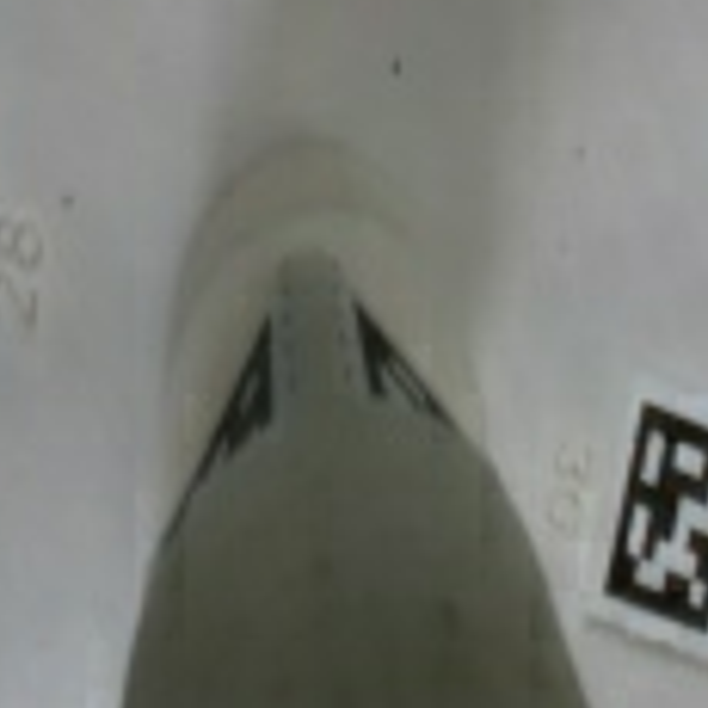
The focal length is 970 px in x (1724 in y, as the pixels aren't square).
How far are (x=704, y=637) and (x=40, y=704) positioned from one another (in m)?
0.111

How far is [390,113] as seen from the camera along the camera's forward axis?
14.5 centimetres

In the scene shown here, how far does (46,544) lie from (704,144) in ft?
0.352

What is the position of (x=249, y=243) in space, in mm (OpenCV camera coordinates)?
(-15, -9, 141)

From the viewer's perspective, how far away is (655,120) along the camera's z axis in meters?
0.149

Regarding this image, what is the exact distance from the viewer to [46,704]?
0.154m

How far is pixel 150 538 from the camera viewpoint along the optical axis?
0.151 m

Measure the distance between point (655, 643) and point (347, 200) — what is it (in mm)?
71

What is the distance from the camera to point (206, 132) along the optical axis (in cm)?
14.2

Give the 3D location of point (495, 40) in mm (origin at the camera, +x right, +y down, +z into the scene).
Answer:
(21, -26, 144)

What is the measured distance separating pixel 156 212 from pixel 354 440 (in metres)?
0.063

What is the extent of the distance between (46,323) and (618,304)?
0.286ft

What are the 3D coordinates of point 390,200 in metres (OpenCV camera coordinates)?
(0.006, -0.013, 0.147)

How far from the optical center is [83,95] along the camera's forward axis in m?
0.139

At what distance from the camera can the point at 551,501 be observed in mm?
159

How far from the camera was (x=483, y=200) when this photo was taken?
0.488 ft

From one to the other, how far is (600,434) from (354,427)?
0.263ft

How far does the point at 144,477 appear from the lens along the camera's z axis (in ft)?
0.491
